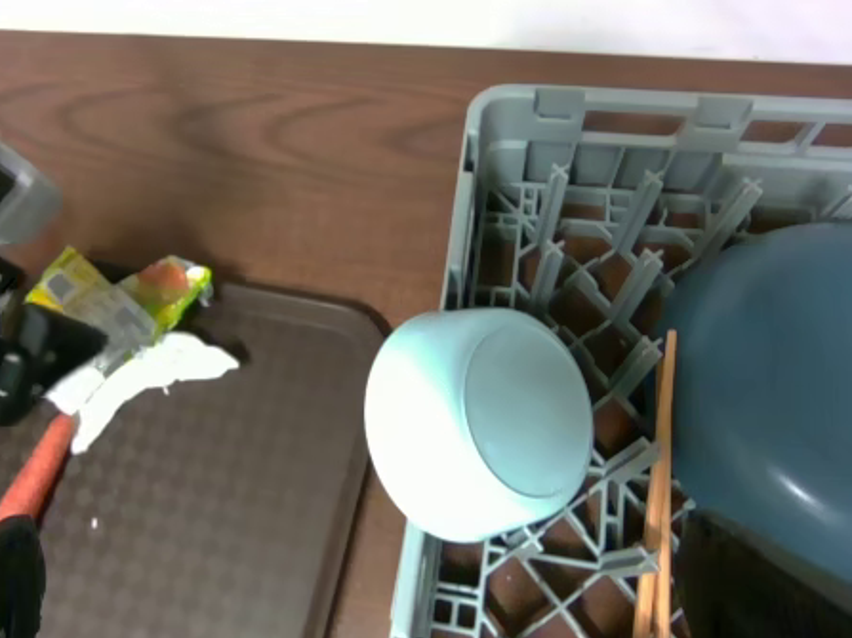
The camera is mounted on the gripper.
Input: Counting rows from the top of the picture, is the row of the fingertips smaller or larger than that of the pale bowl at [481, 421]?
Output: Larger
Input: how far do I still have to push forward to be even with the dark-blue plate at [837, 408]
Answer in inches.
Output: 7.1 inches
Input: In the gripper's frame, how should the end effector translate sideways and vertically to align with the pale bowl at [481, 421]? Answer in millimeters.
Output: Right: 50 millimeters; down: 71 millimeters
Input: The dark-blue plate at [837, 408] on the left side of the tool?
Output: No
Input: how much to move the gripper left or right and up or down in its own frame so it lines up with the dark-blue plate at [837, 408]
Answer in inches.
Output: Right: 8.8 inches; down: 3.1 inches
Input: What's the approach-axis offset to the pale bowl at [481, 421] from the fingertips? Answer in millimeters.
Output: 156 millimeters
